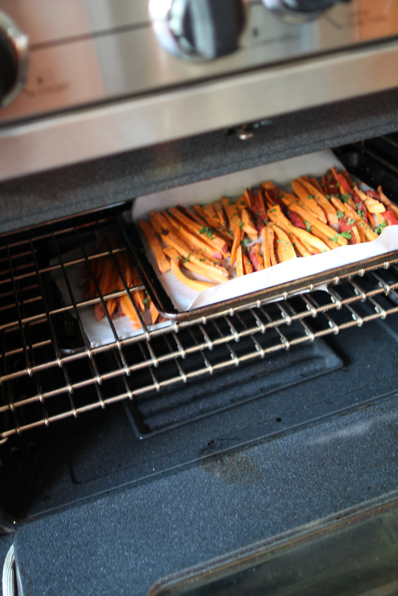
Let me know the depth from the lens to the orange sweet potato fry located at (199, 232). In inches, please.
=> 31.9 inches.
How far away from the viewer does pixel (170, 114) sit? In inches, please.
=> 19.9 inches.
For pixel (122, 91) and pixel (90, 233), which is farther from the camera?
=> Pixel (90, 233).
